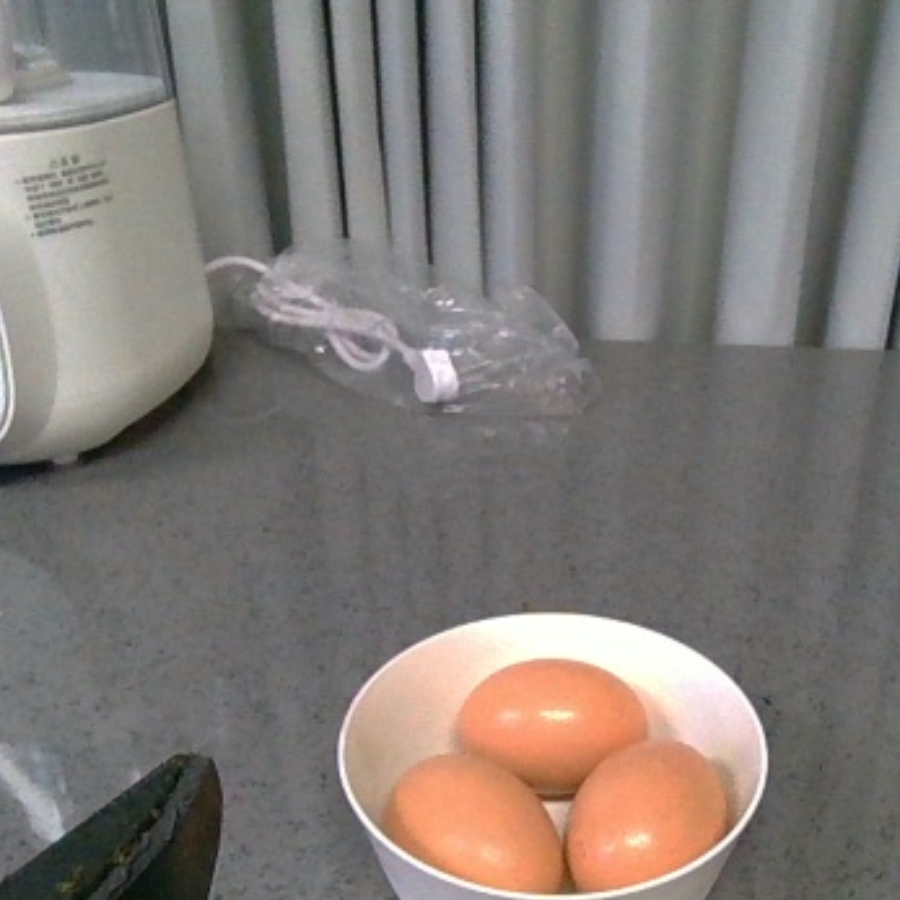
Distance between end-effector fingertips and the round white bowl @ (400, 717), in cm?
22.3 cm
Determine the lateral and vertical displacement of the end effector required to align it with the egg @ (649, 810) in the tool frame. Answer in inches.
right by 0.8 in, then down by 4.7 in
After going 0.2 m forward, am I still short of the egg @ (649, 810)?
no
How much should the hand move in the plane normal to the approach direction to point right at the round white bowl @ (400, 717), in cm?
left by 5.1 cm, then down by 12.9 cm
